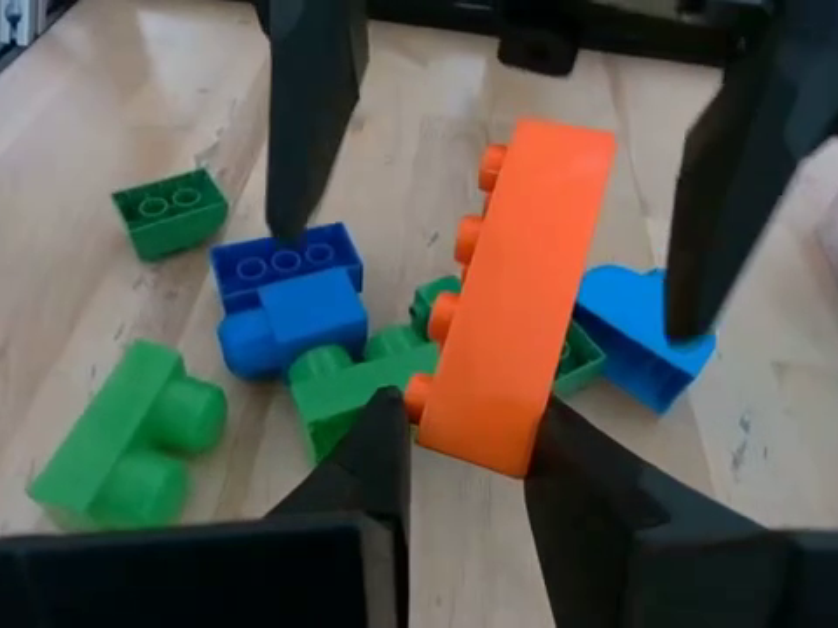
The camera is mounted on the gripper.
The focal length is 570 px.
The orange brick at x=519, y=299 is at a depth of 9.7 cm.
A gripper closing on the orange brick at x=519, y=299 needs an opening of about 2.0 cm.
Tip to tip, the orange brick at x=519, y=299 measures about 6.3 cm.
